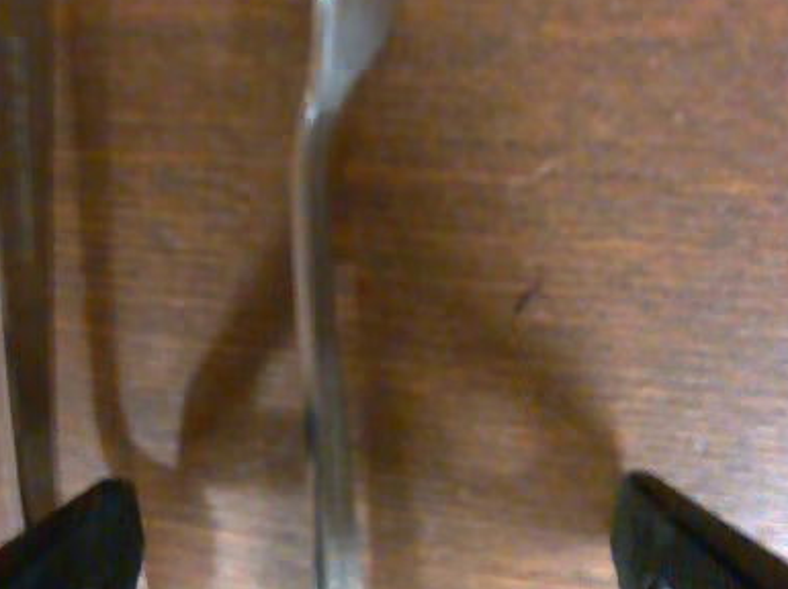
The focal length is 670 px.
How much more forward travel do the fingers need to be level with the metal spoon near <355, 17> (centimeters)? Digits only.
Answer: 3
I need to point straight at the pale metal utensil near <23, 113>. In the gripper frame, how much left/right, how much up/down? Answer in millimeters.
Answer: 57 left, then 49 up
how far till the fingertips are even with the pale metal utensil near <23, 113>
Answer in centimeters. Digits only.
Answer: 4
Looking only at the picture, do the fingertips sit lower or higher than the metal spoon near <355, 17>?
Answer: lower
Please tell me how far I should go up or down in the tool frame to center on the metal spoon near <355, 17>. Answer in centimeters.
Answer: 6 up
